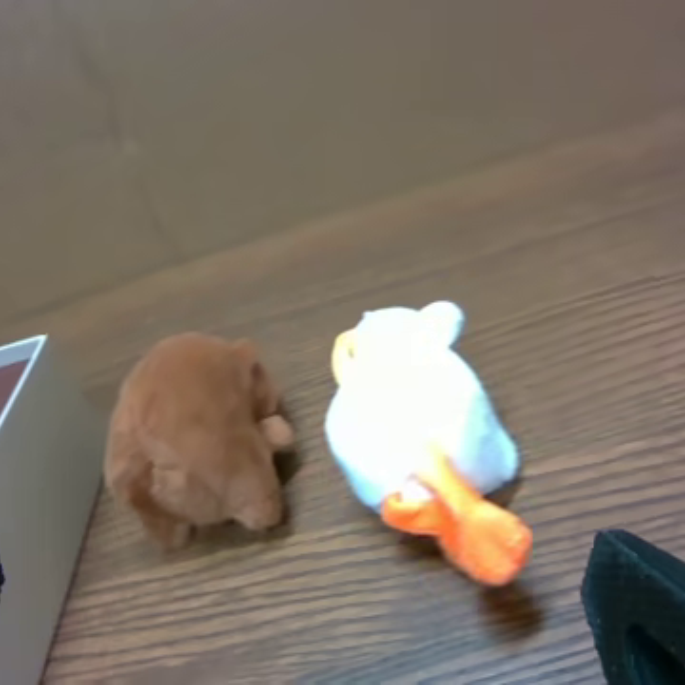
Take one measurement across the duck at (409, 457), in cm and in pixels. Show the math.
Actual size: about 7.3 cm
Opposite edges: (348, 482), (501, 422)
Apparent size = sqrt((501 - 348)^2 + (482 - 422)^2) = 164 px
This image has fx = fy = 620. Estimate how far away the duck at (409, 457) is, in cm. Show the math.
Distance from the camera = focal length * actual size / apparent size = 620 * 7.3 / 164 = 27.6 cm
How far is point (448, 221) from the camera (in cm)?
52.2
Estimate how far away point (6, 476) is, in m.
0.297
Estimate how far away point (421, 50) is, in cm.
53.9
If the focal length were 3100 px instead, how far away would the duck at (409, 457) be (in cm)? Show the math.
Distance from the camera = focal length * actual size / apparent size = 3100 * 7.3 / 164 = 138.0 cm
